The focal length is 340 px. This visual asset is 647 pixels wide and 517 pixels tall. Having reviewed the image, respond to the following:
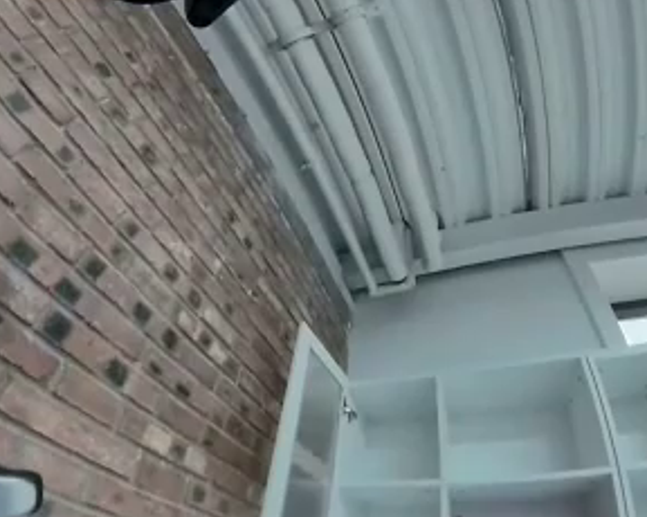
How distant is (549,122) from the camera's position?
1369 millimetres

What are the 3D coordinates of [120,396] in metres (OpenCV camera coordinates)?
(-0.319, 0.198, 0.443)

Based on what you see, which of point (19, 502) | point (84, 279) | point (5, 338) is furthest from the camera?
point (84, 279)

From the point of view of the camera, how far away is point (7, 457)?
0.858ft

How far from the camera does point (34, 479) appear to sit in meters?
0.14

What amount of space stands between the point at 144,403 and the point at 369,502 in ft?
2.37

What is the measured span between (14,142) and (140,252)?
277mm

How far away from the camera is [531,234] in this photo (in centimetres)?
151.1

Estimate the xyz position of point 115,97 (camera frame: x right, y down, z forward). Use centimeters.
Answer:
(-40.1, -35.0, 63.5)

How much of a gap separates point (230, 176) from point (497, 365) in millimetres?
899

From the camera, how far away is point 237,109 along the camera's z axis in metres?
1.12

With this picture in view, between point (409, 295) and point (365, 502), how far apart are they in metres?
1.06

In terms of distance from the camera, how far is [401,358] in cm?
140.3

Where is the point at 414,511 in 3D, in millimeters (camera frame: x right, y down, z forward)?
(285, 706, 782)

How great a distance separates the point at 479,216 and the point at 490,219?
5.6 centimetres

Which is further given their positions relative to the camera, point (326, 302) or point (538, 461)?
point (326, 302)

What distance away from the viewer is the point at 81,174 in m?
0.52

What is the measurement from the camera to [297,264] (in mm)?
1217

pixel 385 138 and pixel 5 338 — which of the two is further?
pixel 385 138

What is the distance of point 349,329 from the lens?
62.36 inches

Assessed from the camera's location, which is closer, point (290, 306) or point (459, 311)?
point (290, 306)

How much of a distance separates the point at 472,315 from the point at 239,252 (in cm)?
106.8

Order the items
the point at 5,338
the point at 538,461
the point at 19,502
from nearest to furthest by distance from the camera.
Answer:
the point at 19,502 < the point at 5,338 < the point at 538,461
